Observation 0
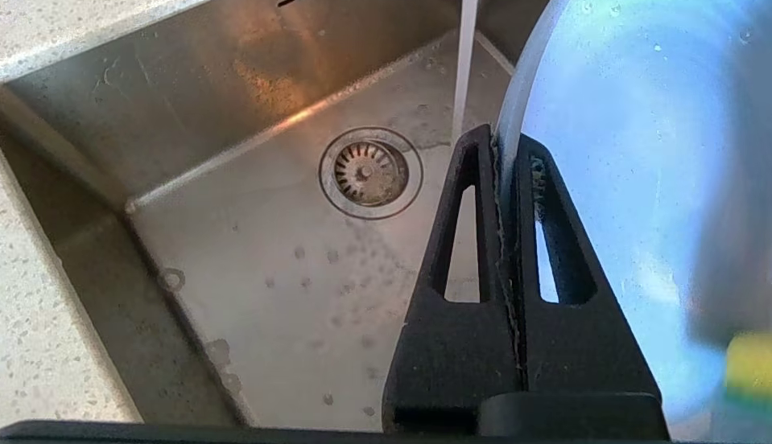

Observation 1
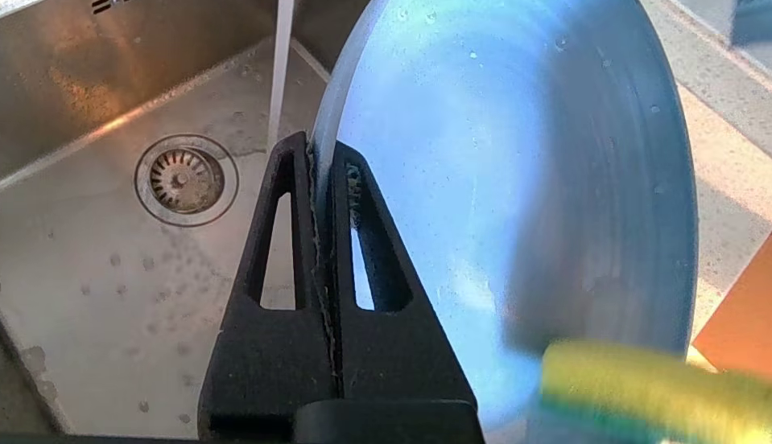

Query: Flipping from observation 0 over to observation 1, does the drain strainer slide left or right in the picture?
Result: Left
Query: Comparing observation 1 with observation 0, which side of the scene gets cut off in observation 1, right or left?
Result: Left
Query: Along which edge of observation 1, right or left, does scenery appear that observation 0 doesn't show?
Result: Right
